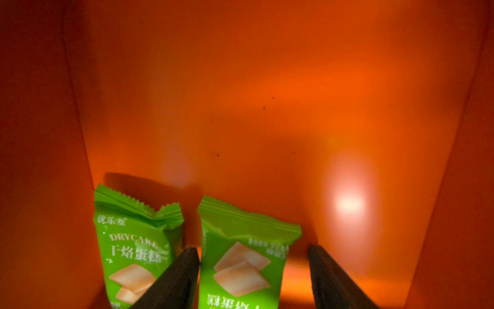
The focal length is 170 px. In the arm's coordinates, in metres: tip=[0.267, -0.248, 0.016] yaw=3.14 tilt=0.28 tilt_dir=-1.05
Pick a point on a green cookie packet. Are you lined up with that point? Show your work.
Green cookie packet: pixel (247, 239)
Going straight down, the gripper lands at: (250, 254)
Gap right in the image ≈ 0.001 m
Gap up in the image ≈ 0.016 m
Image right, in the arm's axes = (cos(yaw), sin(yaw)) = (cos(3.14), sin(3.14)) = (-1.000, 0.002)
Image up, in the arm's axes = (-sin(yaw), cos(yaw)) = (-0.002, -1.000)
Move = gap right · image right + gap up · image up = 0.001 · (-1.000, 0.002) + 0.016 · (-0.002, -1.000) = (-0.001, -0.016) m
Goal = tip + move = (0.267, -0.248) + (-0.001, -0.016) = (0.266, -0.264) m
Length of the move = √((-0.001)² + (-0.016)²) = 0.016 m
Lined up (within 0.02 m)? 0.016 < 0.02, so yes
